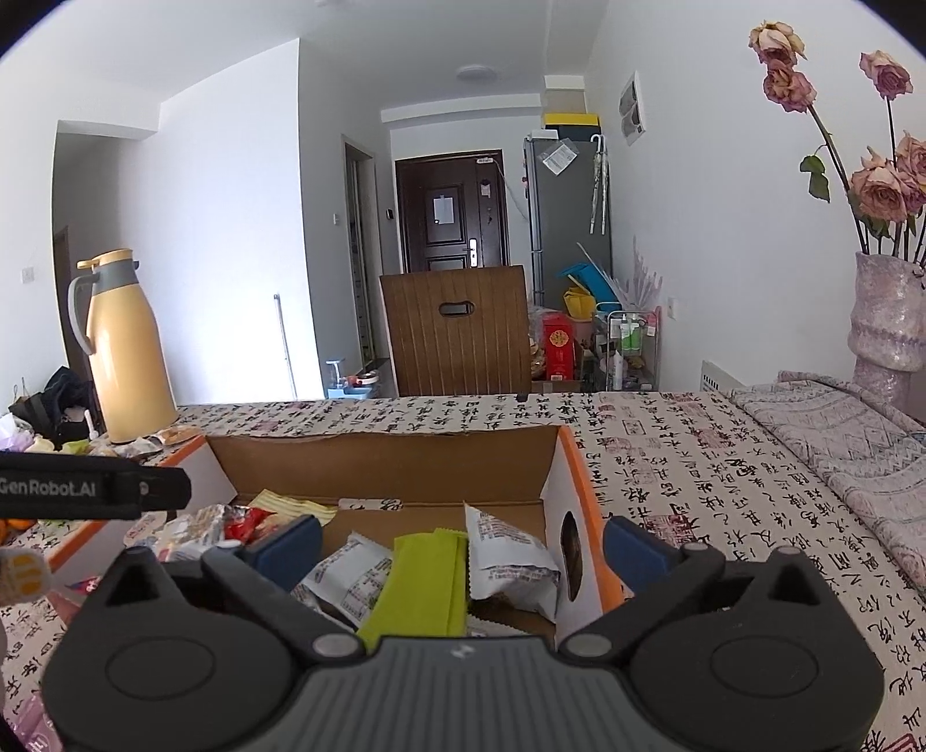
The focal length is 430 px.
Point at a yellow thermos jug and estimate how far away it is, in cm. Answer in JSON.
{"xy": [120, 341], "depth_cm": 50.3}
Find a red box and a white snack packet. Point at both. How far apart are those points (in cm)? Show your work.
Red box: pixel (557, 324), depth ≈ 182.7 cm
White snack packet: pixel (509, 562), depth ≈ 21.6 cm
Offset across the image ≈ 61.6 cm
Depth offset = 182.7 − 21.6 = 161.1 cm
Distance = √(offset across the image² + depth offset²) = √(61.6² + 161.1²) = 172.5 cm
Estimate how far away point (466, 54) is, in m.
2.525
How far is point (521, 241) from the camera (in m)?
4.330
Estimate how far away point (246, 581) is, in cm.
7.0
